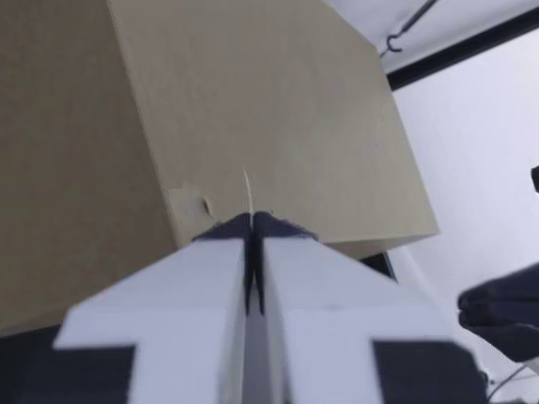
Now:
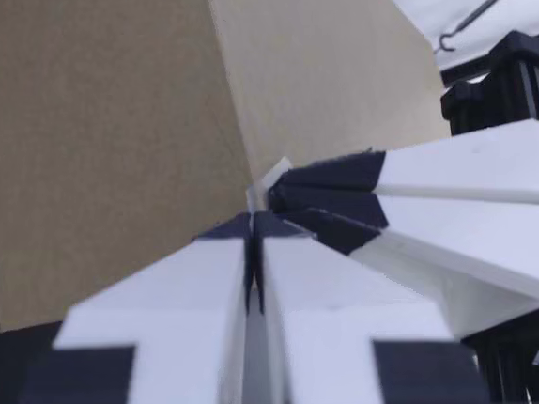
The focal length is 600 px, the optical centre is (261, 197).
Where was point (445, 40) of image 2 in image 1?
[392, 41]
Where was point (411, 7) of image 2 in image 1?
[354, 10]
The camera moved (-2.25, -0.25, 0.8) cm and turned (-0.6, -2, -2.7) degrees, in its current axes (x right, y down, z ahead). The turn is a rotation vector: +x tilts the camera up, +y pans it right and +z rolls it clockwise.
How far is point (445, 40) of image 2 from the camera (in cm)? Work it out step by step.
Same point in image 1: (392, 41)
Lens distortion: small
Without the rotation = (392, 41) rotated by (0.6, 2, 2.7) degrees = (422, 40)
Parallax in x = 422 - 445 = -23 px
Pixels from centre = 422 - 261 = 161 px
Depth = (focal length × move right - pixels from centre × move ahead) / parallax = (600 × (-2.25) - 161 × 0.8) / (-23) = (-1350 - 128.8) / (-23) = -1478.8 / (-23) = 64.3 cm
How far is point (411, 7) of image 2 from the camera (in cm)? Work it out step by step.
Same point in image 1: (354, 10)
Lens distortion: small
Without the rotation = (354, 10) rotated by (0.6, 2, 2.7) degrees = (385, 7)
Parallax in x = 385 - 411 = -26 px
Pixels from centre = 385 - 261 = 124 px
Depth = (focal length × move right - pixels from centre × move ahead) / parallax = (600 × (-2.25) - 124 × 0.8) / (-26) = (-1350 - 99.2) / (-26) = -1449.2 / (-26) = 55.7 cm
